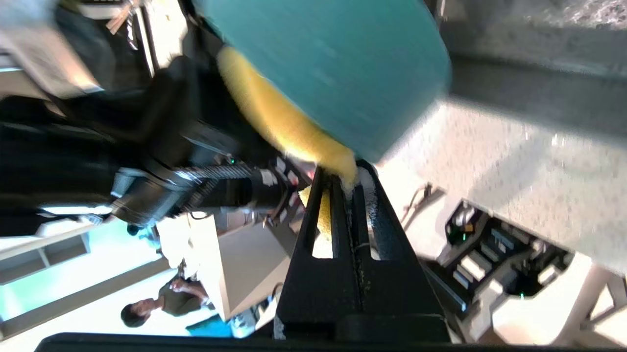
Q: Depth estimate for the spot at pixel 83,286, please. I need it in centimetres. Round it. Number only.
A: 380
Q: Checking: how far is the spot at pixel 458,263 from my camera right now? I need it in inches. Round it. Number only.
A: 38
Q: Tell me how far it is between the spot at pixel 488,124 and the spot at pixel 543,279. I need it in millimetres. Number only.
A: 889
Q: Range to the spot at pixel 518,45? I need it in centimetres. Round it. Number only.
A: 44
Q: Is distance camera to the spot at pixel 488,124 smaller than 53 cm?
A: Yes
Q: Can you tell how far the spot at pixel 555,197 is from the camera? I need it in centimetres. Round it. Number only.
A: 27
